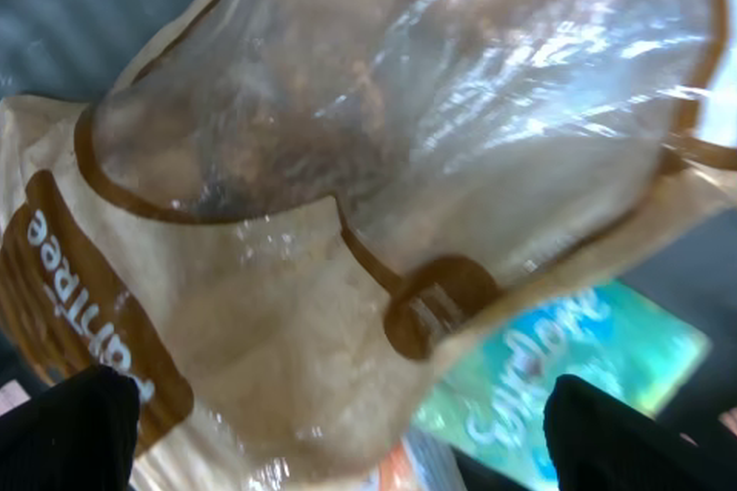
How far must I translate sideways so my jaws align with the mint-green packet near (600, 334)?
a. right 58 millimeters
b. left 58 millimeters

a

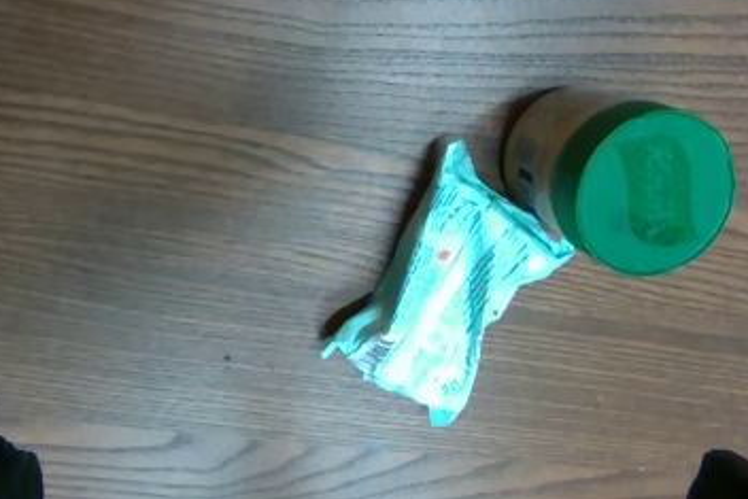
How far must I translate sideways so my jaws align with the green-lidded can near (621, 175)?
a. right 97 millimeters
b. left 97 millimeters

a

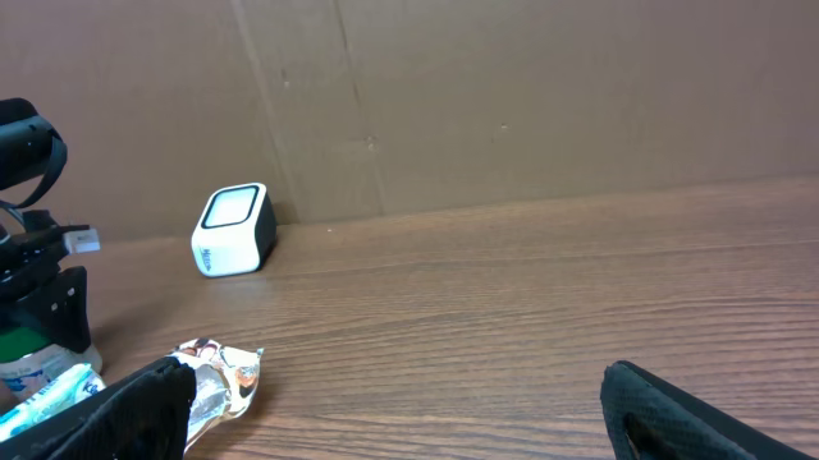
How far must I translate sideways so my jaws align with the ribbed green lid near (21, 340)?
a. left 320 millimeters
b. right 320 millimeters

a

